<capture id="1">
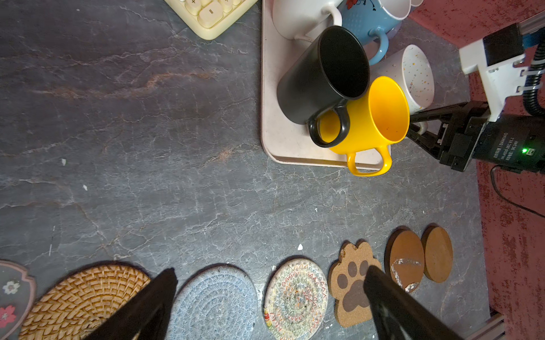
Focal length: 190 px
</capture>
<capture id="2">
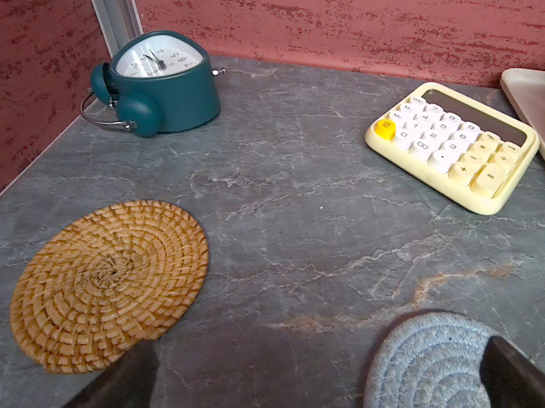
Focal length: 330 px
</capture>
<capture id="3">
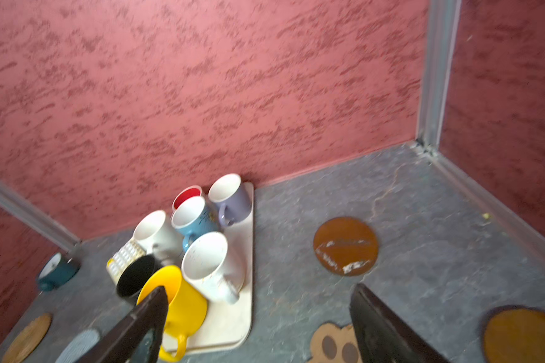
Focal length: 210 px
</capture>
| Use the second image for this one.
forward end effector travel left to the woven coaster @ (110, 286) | 9 cm |
